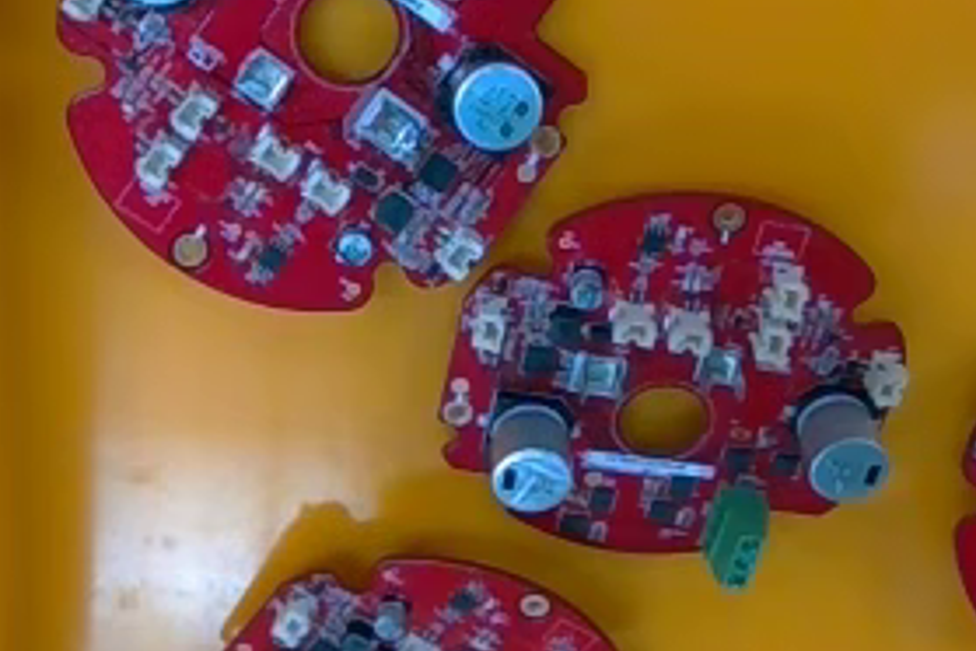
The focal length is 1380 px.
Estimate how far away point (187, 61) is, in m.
0.249
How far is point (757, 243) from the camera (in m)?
0.266
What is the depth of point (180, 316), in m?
0.276
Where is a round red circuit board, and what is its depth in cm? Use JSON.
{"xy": [750, 316], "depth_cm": 27.2}
